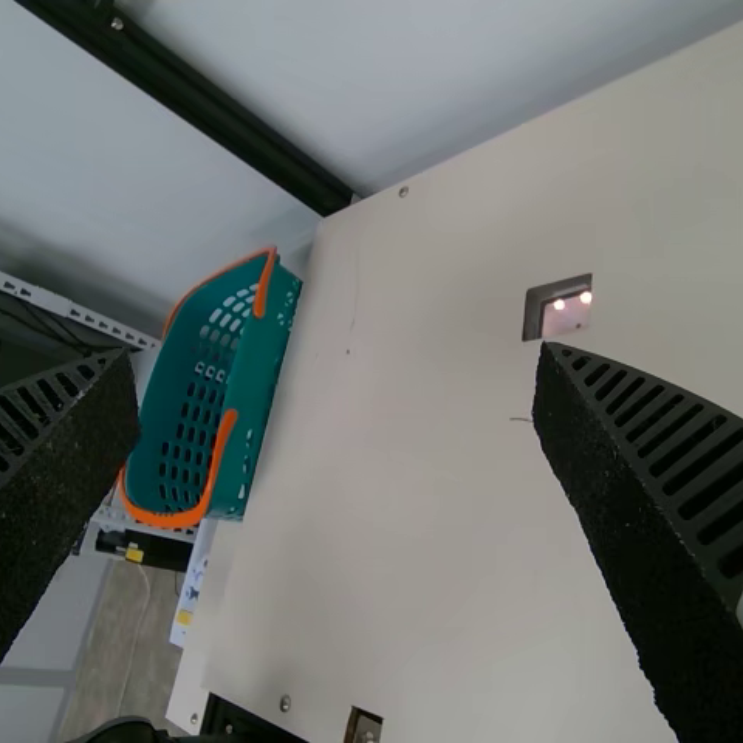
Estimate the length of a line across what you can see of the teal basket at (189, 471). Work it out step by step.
Real size ≈ 38.6 cm
Opposite edges: (172, 529), (249, 258)
Size in pixels = sqrt((249 - 172)^2 + (529 - 258)^2) = 282 px
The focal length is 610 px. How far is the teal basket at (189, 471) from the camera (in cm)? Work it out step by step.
Distance from the camera = focal length * real size / size in pixels = 610 * 38.6 / 282 = 83.5 cm
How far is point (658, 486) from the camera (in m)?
0.072
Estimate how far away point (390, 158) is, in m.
0.773
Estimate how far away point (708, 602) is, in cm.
6.0
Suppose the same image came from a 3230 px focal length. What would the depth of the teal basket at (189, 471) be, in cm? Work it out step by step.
Distance from the camera = focal length * real size / size in pixels = 3230 * 38.6 / 282 = 442.1 cm
